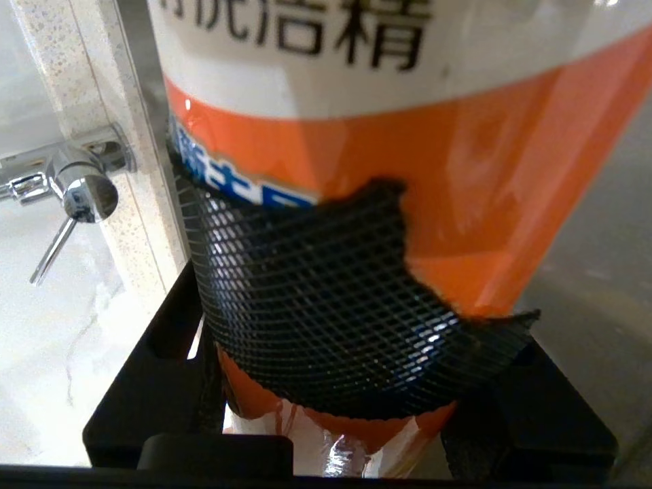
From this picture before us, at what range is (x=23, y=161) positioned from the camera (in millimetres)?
365

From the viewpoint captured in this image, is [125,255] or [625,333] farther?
[125,255]

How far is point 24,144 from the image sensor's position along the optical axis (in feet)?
1.317

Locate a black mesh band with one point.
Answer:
(311, 305)

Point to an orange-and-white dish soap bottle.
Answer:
[460,170]

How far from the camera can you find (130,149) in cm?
40.0

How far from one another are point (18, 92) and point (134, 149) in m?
0.119

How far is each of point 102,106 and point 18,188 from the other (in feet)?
0.390

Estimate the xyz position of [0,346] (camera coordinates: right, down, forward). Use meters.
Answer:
(-0.387, 0.121, 0.484)

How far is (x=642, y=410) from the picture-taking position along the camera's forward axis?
352 mm

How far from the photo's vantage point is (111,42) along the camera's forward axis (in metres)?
0.335

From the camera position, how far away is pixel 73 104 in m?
0.412

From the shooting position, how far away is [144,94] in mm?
364

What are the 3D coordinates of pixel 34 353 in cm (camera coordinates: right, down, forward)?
(-36.6, 13.7, 51.7)

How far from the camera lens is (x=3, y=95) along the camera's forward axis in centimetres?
37.5

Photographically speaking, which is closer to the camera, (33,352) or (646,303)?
(646,303)

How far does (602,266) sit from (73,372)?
24.15 inches

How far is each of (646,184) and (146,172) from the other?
39.2 cm
